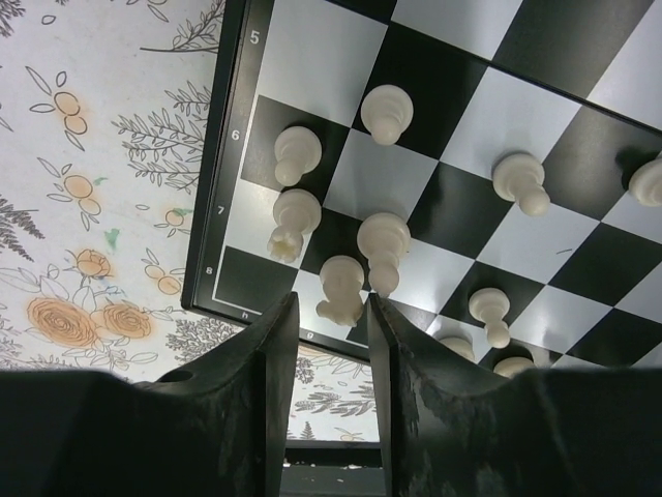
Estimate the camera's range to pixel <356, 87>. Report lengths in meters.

Depth: 0.125 meters.

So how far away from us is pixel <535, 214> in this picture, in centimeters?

Somewhere near 11.9 centimeters.

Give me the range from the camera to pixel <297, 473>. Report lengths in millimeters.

The camera is 302 millimeters from pixel <297, 473>.

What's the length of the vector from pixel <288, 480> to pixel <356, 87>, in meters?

Somewhere around 0.294 meters.

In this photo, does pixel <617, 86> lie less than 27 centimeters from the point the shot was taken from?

Yes.

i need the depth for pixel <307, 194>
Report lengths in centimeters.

Estimated at 14.6 centimeters.

